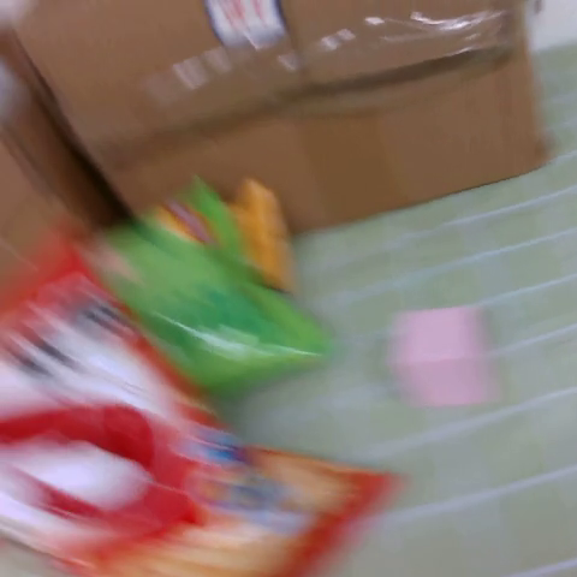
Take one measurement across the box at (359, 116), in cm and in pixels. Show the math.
True size: about 29.6 cm
Edges: (60, 116), (539, 116)
Apparent size = 539 - 60 = 479 px
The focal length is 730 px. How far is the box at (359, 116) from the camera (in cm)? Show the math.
Depth = focal length * true size / apparent size = 730 * 29.6 / 479 = 45.1 cm
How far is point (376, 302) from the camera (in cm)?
45.5
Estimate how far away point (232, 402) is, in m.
0.428
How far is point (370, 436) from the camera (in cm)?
38.1
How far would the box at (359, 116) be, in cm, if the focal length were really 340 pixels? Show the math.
Depth = focal length * true size / apparent size = 340 * 29.6 / 479 = 21.0 cm
